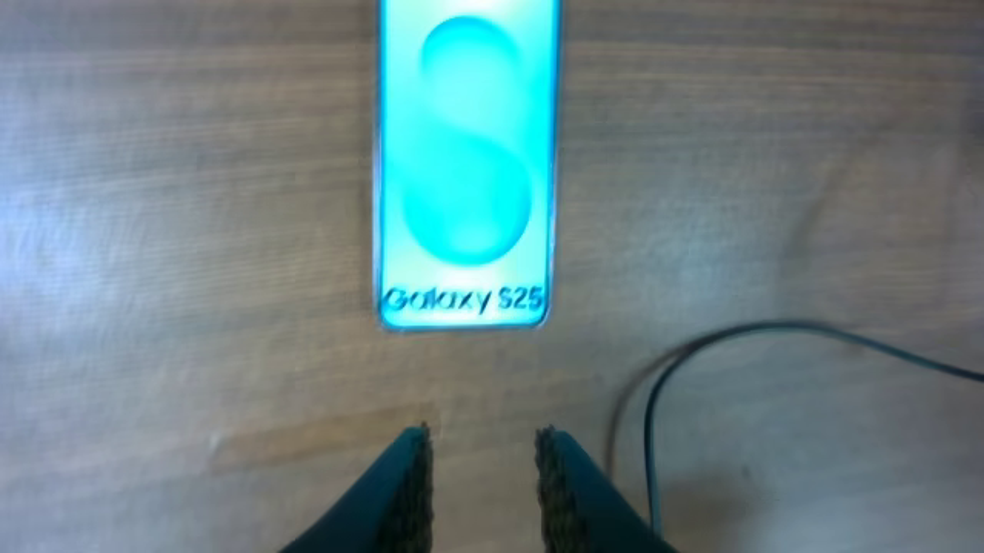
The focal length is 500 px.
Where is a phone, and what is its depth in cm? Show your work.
Location: (469, 51)
Opposite edges: (375, 162), (553, 167)
Size in pixels = √((553 − 375)² + (167 − 162)²) = 178 px
Real size ≈ 7.0 cm
Depth = focal length × real size ÷ size in pixels = 500 × 7.0 ÷ 178 = 19.7 cm
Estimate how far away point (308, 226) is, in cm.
18.8
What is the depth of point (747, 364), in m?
0.247
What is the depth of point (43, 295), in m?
0.168
